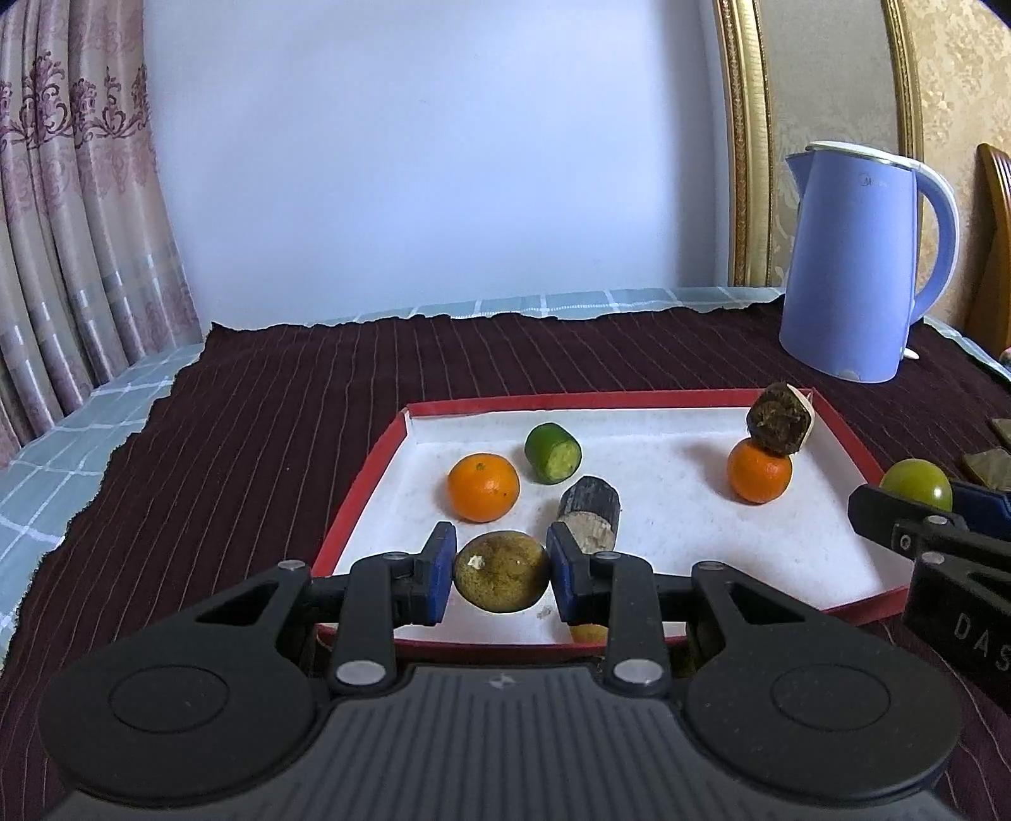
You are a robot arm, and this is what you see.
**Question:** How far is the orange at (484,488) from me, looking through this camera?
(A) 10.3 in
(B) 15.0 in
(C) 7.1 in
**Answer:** A

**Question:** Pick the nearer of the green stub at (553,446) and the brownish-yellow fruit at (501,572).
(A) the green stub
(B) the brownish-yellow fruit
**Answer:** B

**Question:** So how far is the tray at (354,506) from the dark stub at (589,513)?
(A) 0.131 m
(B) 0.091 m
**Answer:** A

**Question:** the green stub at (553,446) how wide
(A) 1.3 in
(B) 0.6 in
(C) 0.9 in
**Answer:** A

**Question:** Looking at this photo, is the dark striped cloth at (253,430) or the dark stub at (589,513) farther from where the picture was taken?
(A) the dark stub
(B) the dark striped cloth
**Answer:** B

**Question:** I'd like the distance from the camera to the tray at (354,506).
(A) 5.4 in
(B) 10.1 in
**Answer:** B

